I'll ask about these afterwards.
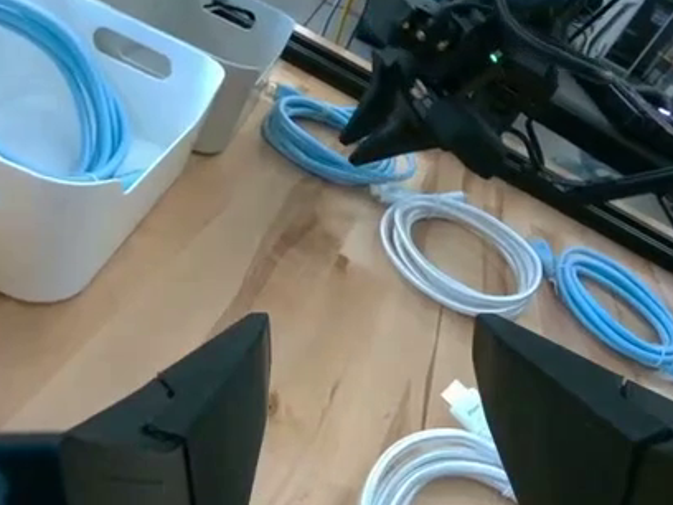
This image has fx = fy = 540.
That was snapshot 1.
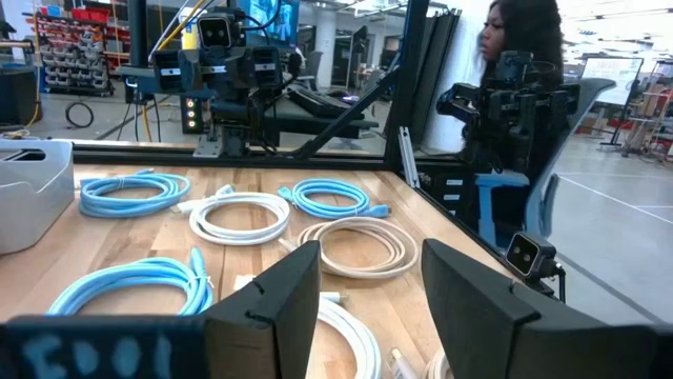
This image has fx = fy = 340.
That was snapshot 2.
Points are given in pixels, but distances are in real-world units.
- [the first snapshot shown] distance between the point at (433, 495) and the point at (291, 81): 476 millimeters
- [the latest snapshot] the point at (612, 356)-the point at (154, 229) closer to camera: the point at (612, 356)
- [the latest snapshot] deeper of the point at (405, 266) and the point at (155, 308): the point at (405, 266)
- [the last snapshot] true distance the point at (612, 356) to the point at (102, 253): 370 millimeters
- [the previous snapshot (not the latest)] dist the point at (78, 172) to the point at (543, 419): 306 millimeters
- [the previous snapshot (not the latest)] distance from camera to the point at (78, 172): 313 millimeters
